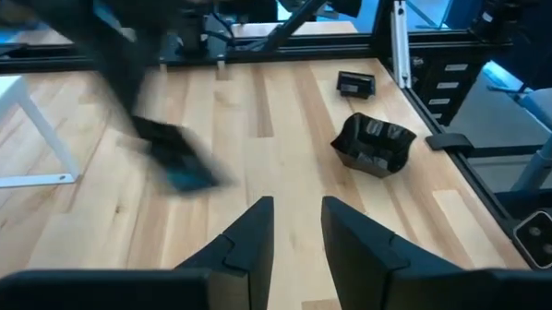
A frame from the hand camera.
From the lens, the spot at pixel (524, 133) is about 169.9 cm away.
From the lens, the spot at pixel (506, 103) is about 191.4 cm away.
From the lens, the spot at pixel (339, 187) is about 36.3 cm away.
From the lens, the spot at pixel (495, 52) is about 61.1 cm away.
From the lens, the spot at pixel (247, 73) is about 54.9 cm away.
